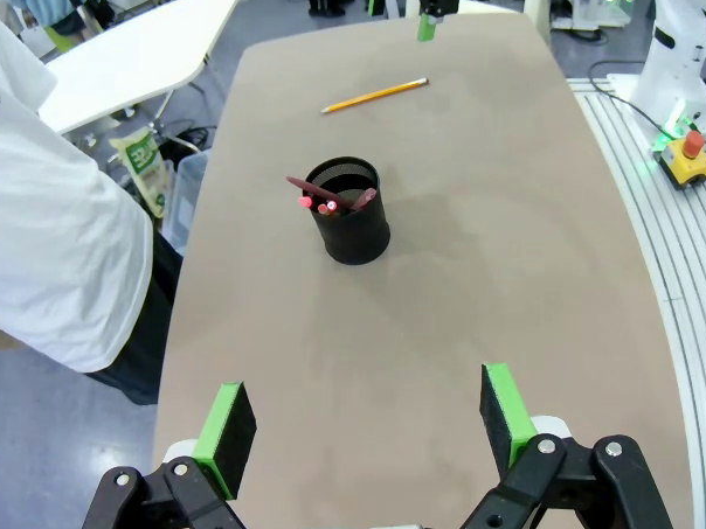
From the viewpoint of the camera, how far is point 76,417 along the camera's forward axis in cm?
152.5

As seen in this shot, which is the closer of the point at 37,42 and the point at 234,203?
the point at 234,203

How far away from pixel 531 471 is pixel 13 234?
634mm

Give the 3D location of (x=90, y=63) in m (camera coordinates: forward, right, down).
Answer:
(1.040, -0.821, -0.628)

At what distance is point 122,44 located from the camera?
103.7 cm

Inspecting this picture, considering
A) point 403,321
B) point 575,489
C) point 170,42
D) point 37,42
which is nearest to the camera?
point 575,489

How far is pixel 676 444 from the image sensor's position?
1.063ft

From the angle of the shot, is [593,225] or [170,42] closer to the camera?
[593,225]

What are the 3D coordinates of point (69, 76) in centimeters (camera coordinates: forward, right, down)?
(105.0, -91.1, -60.4)

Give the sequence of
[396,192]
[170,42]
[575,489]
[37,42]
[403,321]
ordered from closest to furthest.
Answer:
[575,489] → [403,321] → [396,192] → [170,42] → [37,42]

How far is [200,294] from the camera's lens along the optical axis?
0.531 metres

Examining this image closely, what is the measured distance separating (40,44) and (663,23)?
4.943 metres

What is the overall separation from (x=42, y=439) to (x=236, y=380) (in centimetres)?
183.0

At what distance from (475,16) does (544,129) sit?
0.355 metres

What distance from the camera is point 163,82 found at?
83.3 centimetres

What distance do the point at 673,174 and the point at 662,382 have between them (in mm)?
446

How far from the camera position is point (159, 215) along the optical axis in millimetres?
1768

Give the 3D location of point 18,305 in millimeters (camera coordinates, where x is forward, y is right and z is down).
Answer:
(498, -508, 61)

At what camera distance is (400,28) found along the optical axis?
75.0 cm

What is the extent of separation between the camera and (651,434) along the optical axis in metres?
0.338

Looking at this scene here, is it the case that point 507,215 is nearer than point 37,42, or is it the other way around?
point 507,215

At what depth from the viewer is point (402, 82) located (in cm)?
66.2

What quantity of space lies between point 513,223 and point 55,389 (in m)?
2.070
